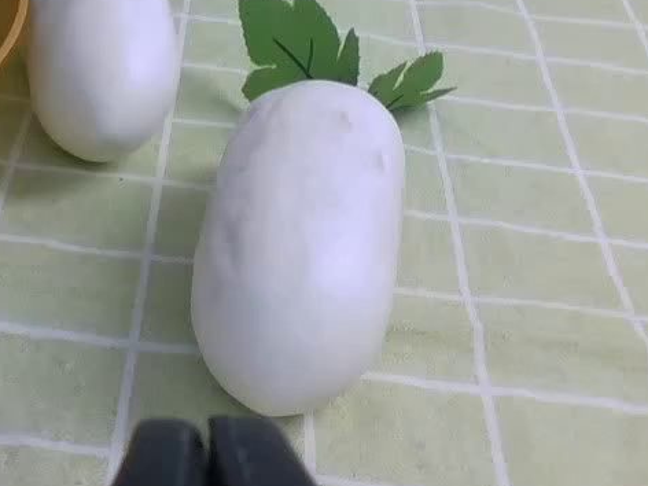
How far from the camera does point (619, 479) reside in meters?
0.339

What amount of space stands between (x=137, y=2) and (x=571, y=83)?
198 millimetres

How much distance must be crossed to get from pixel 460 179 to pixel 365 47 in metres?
0.095

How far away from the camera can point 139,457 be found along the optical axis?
10.6 cm

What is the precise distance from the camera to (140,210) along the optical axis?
0.397 meters

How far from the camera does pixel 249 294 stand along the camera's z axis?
31.4 centimetres

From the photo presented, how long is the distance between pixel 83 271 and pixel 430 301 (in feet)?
0.347

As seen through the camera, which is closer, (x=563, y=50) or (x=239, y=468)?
(x=239, y=468)

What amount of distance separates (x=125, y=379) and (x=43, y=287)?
1.71 inches

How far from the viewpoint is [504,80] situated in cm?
50.8

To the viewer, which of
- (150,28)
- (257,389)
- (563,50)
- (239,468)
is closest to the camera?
(239,468)

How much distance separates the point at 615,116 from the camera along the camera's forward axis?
498mm

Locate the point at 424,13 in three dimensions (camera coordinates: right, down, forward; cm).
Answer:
(4.3, -10.0, 54.6)

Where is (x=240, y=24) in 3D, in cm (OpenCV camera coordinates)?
(-3.4, -9.1, 51.2)

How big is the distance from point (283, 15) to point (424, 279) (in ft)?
0.391

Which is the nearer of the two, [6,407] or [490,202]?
[6,407]

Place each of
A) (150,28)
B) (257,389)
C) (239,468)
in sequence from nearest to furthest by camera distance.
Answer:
(239,468)
(257,389)
(150,28)

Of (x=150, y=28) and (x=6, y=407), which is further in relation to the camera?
(x=150, y=28)

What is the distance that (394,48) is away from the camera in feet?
1.691

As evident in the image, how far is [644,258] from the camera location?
423 millimetres

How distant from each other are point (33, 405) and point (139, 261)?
0.227 feet

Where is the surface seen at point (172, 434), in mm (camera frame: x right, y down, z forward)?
(-13, 17, 111)

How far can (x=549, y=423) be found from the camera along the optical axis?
0.352 m
